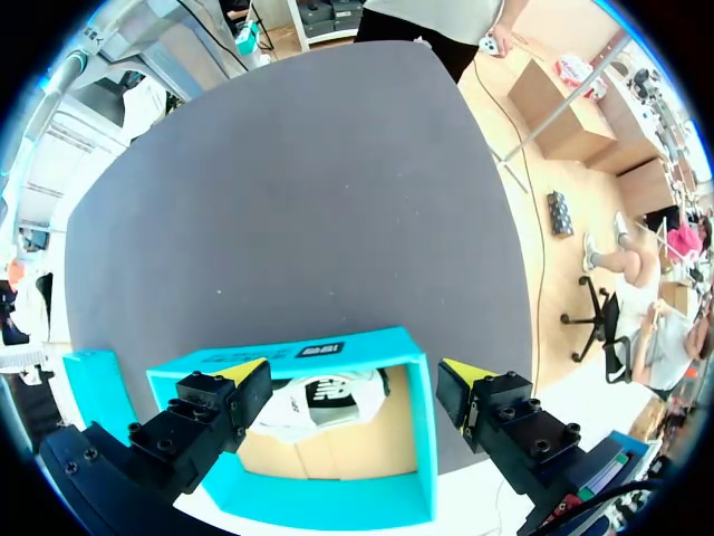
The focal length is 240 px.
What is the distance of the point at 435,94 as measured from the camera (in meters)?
0.354

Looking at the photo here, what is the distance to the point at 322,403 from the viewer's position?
28.2 centimetres

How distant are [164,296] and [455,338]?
55.0 cm

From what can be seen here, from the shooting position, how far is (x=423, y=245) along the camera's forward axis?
13.48 inches

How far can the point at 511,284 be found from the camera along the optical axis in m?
0.331

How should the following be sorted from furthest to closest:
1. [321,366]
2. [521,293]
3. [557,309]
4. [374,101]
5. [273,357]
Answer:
[557,309] > [374,101] > [521,293] > [273,357] > [321,366]

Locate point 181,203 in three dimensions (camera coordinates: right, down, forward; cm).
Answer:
(-35.8, -14.3, 37.4)

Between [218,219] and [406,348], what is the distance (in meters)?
0.371

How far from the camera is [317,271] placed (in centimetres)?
34.9

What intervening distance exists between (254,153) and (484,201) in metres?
0.415

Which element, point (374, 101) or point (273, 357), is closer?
point (273, 357)

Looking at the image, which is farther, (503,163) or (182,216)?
(503,163)

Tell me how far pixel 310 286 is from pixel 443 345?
0.222 meters

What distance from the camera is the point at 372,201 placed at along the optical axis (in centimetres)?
35.0

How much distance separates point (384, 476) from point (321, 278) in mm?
387

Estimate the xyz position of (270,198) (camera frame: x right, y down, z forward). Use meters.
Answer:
(-0.140, -0.124, 0.360)

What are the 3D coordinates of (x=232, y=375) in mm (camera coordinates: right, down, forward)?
(-50, 42, 81)

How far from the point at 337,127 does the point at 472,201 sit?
26.4 cm

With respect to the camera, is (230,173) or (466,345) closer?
(466,345)

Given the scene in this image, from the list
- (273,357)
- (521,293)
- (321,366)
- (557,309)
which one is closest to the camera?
(321,366)

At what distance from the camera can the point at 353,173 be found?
1.161ft

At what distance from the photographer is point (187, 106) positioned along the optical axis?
393 millimetres

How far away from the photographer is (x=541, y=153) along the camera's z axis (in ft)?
3.490
